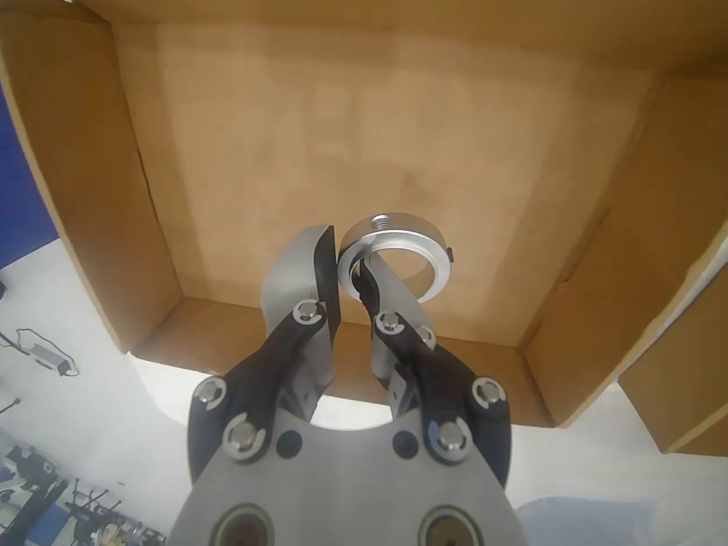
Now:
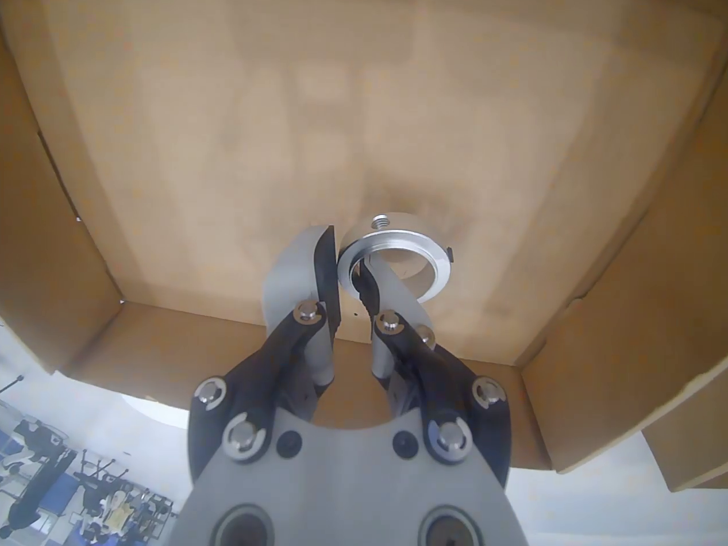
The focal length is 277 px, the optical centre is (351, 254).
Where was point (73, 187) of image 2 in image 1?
[157, 196]
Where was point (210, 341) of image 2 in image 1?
[257, 328]
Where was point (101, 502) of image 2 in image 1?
[92, 535]
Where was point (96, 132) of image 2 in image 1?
[188, 153]
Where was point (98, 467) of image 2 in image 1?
[90, 498]
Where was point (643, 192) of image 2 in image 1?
[603, 196]
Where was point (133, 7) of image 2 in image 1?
[235, 65]
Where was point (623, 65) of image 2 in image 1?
[579, 107]
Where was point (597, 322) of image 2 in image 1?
[578, 298]
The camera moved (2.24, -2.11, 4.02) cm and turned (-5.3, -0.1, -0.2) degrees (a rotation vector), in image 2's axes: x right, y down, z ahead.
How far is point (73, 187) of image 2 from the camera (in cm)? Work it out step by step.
Match in image 1: (157, 196)
Lens distortion: too large to triangulate
Estimated depth ≈ 15.2 cm
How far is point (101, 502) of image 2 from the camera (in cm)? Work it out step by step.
Match in image 1: (92, 535)
Lens distortion: too large to triangulate
Estimated depth ≈ 240.6 cm
